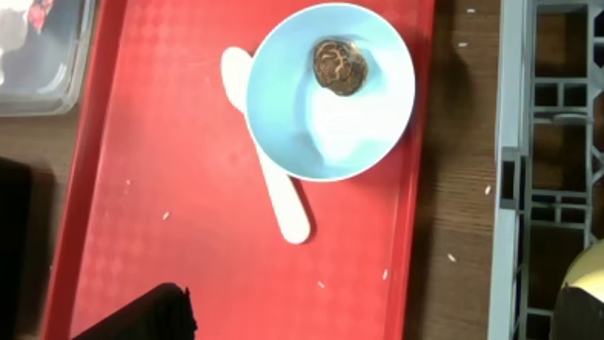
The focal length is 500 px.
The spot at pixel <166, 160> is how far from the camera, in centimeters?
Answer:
About 42.9 cm
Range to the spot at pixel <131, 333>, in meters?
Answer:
About 0.079 m
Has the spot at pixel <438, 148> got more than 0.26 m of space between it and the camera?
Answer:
Yes
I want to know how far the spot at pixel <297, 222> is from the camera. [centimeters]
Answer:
About 36.7 cm
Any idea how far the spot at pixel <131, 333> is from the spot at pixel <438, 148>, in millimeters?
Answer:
About 286 mm
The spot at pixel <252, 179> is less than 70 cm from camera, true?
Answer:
Yes
